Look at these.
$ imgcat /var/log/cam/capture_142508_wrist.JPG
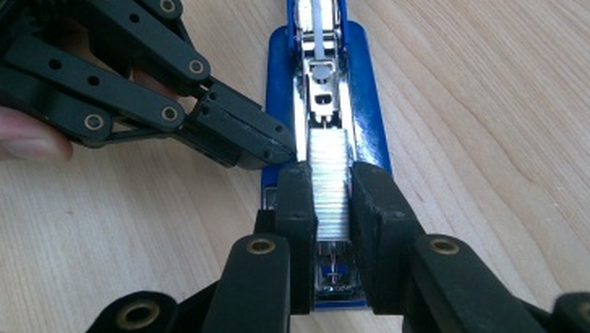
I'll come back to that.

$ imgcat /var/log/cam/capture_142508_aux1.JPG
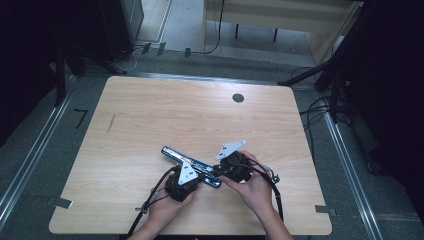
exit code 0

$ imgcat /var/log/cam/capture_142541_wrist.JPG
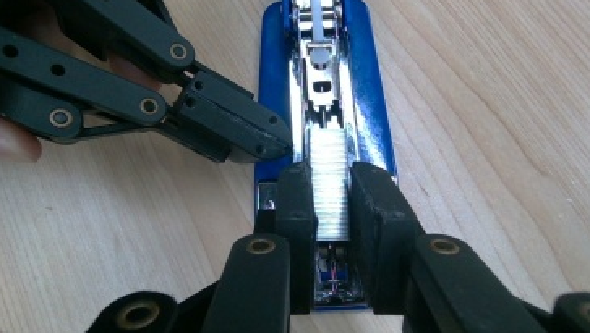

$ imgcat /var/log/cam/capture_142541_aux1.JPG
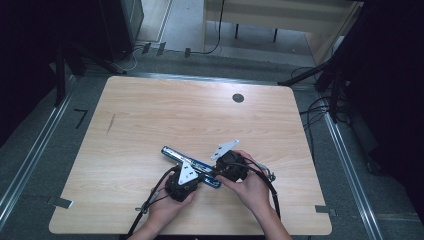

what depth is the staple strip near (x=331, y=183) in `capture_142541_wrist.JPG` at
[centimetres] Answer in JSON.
{"value_cm": 9.8}
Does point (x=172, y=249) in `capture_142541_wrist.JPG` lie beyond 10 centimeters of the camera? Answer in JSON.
{"value": true}
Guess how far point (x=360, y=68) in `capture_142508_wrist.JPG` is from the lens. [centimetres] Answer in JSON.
{"value_cm": 16.5}
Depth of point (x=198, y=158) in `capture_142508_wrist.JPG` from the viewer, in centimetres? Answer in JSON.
{"value_cm": 16.9}
